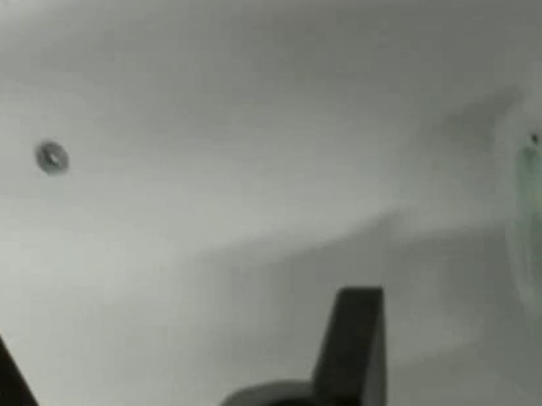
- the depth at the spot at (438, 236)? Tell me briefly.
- The spot at (438, 236) is at a depth of 217mm.
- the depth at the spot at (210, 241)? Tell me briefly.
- The spot at (210, 241) is at a depth of 238mm.
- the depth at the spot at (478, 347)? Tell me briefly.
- The spot at (478, 347) is at a depth of 221mm.
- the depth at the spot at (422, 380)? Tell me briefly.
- The spot at (422, 380) is at a depth of 228mm.
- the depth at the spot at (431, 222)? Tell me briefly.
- The spot at (431, 222) is at a depth of 216mm.
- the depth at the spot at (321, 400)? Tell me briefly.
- The spot at (321, 400) is at a depth of 121mm.
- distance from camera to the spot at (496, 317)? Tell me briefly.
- Along the camera's viewing axis, the spot at (496, 317) is 217mm out.
